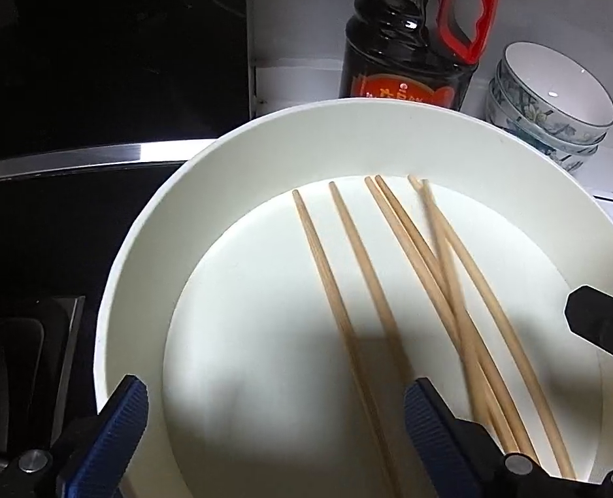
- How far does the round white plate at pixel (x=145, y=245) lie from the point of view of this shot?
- 0.168 m
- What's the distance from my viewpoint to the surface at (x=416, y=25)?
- 0.222 m
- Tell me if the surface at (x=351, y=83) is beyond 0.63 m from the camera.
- no
